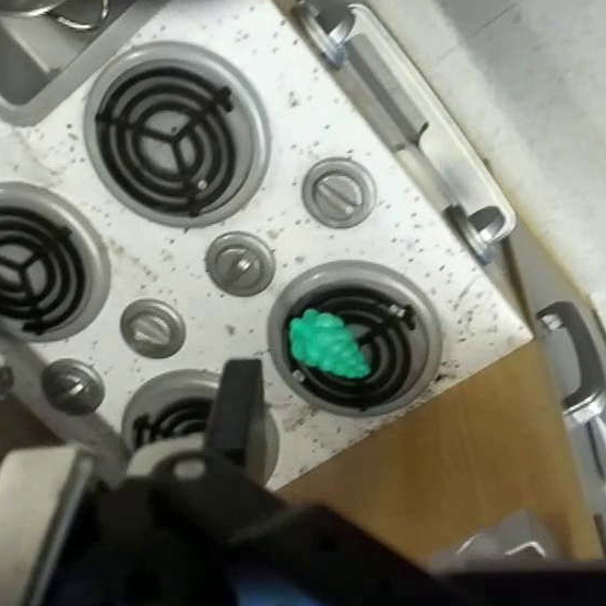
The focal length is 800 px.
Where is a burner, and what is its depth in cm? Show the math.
Pixel: (177, 133)
Endpoints: (162, 42), (190, 225)
Apparent size = √((190 − 162)² + (225 − 42)²) = 185 px
Actual size ≈ 12.9 cm
Depth = focal length × actual size / apparent size = 800 × 12.9 / 185 = 55.8 cm
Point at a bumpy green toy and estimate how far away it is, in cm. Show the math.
Pixel: (328, 352)
Endpoints: (288, 330), (364, 355)
Apparent size = √((364 − 288)² + (355 − 330)²) = 80 px
Actual size ≈ 5.8 cm
Depth = focal length × actual size / apparent size = 800 × 5.8 / 80 = 58.0 cm
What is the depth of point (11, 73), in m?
0.574
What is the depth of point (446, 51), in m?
1.078
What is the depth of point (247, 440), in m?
0.125
